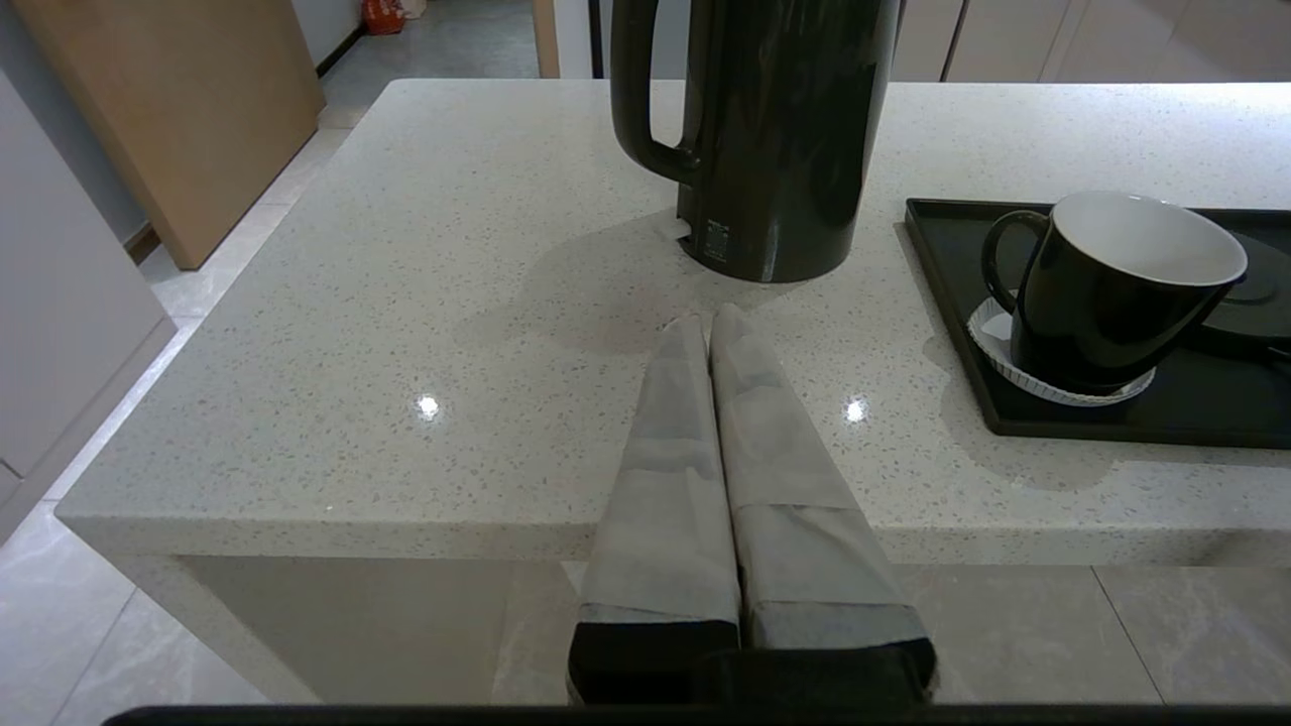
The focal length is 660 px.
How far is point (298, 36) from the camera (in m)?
2.649
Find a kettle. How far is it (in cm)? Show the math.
Pixel: (778, 131)
Opposite edges: (617, 142), (873, 142)
Size in pixels = 873 - 617 = 256 px
True size ≈ 17.1 cm
Distance = focal length · true size / size in pixels = 660 · 17.1 / 256 = 44.1 cm
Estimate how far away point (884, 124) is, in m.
0.696
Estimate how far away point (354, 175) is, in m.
0.600
